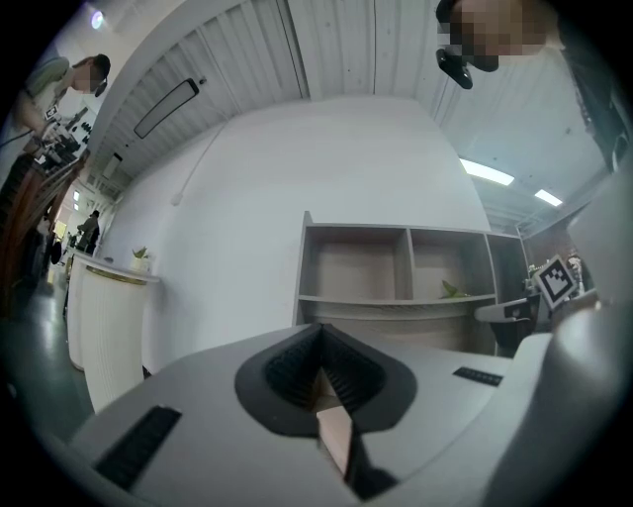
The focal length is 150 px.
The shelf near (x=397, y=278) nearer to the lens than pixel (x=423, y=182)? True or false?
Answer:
true
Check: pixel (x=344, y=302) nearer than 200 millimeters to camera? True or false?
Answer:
false
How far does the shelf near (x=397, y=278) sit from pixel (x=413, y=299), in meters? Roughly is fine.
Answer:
0.13 meters
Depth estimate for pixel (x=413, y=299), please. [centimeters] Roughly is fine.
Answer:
34 centimeters
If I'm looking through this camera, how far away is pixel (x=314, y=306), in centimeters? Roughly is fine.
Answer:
48 centimeters
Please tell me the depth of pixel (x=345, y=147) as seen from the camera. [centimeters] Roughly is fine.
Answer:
74 centimeters
